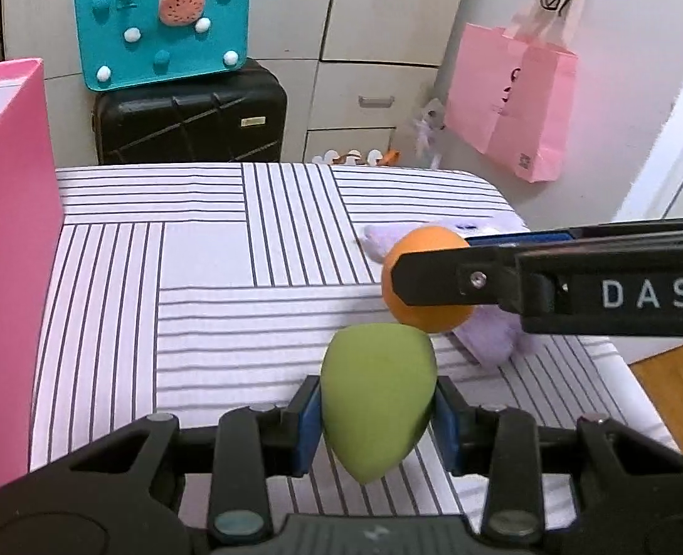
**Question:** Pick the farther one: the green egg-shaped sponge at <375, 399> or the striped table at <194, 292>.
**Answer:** the striped table

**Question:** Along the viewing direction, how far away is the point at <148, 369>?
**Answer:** 21.0 cm

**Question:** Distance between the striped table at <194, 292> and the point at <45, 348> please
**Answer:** 8.9 cm

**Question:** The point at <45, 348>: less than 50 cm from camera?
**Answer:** yep

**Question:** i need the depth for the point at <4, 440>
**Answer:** 13.9 cm

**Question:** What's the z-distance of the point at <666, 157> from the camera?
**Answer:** 64.0 cm

